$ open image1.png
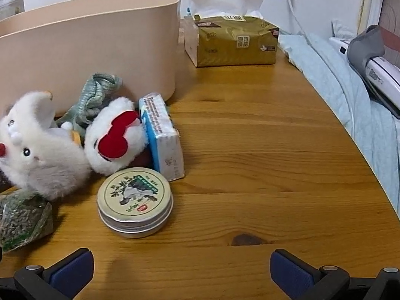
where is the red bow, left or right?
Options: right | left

left

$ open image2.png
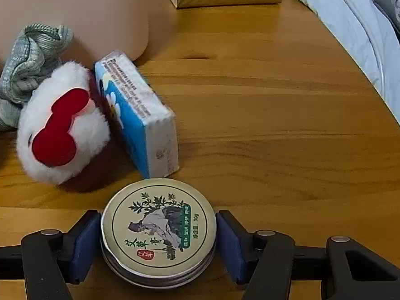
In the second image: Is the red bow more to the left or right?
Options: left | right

left

